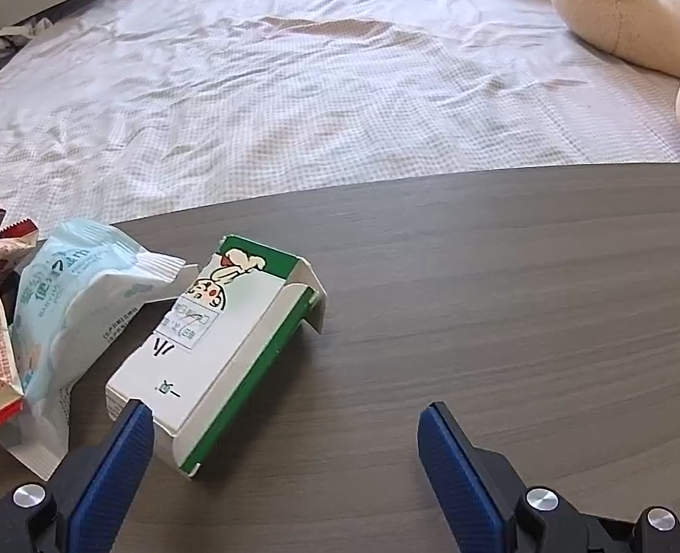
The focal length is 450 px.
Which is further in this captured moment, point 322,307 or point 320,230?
point 320,230

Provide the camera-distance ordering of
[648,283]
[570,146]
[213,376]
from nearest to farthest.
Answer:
1. [213,376]
2. [648,283]
3. [570,146]

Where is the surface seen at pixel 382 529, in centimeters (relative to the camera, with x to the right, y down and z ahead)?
(1.6, 8.2, 13.0)

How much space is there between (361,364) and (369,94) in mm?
400

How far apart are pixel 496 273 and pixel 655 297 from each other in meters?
0.084

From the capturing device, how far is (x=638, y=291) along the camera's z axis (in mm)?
179

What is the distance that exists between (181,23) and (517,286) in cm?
84.7

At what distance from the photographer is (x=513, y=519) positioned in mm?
72

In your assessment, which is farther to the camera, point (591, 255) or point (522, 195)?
point (522, 195)

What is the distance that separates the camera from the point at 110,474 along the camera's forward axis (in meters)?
0.081

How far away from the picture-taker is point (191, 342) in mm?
146

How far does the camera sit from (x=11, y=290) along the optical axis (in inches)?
6.68

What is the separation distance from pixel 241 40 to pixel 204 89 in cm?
17.0

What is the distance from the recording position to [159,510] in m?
0.136

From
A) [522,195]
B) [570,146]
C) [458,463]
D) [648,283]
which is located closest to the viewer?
[458,463]

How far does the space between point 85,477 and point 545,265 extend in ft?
0.636

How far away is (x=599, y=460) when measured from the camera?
136 millimetres

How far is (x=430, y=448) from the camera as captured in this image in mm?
113

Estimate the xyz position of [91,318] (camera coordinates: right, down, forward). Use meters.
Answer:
(-0.093, 0.015, 0.151)

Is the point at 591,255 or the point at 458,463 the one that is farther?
the point at 591,255

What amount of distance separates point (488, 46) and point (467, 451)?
641mm

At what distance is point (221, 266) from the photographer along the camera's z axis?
16.8 centimetres

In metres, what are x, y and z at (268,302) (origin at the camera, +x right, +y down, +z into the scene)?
(-0.025, 0.009, 0.153)
